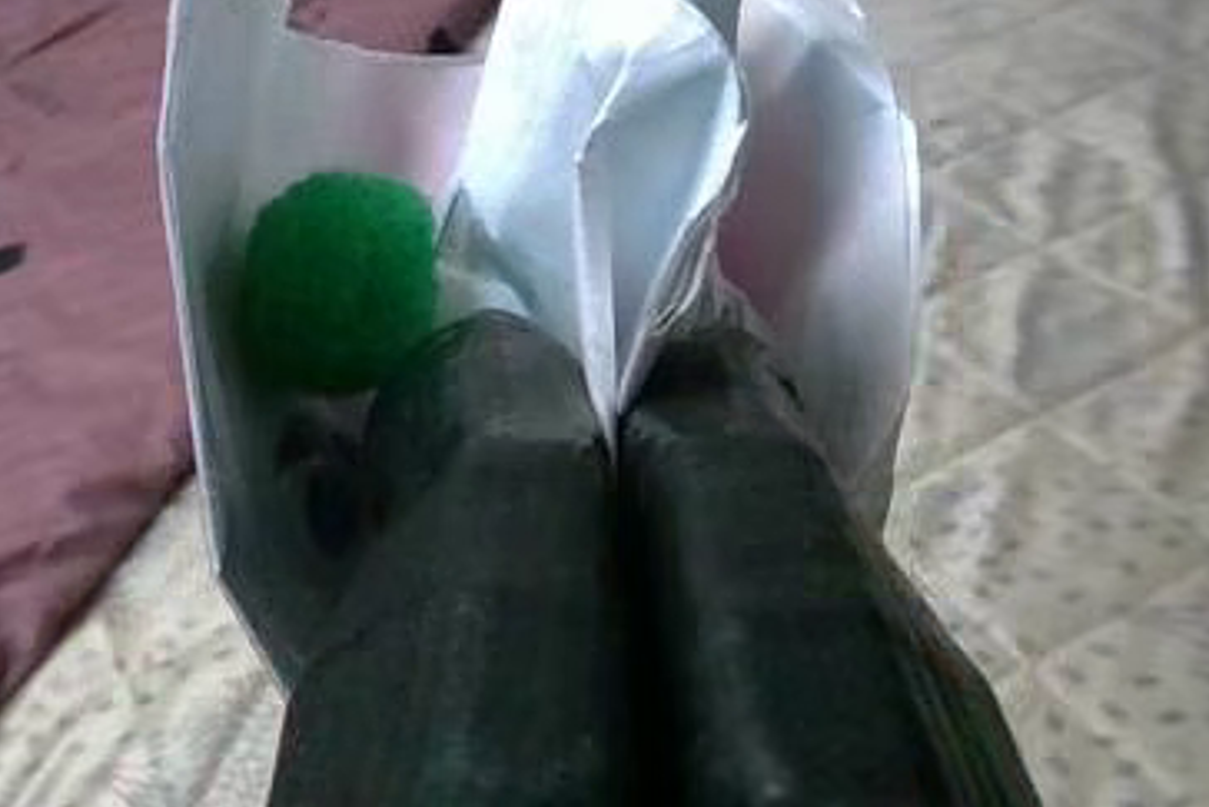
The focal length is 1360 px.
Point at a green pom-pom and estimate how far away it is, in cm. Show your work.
Position in the image: (340, 250)
Endpoints: (337, 174), (337, 393)
Span in pixels = 393 - 174 = 219 px
Physical span ≈ 1.6 cm
Depth = focal length * physical span / span in pixels = 1360 * 1.6 / 219 = 9.9 cm
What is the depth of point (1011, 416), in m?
0.60
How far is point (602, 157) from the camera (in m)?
0.09
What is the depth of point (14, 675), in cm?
59.5
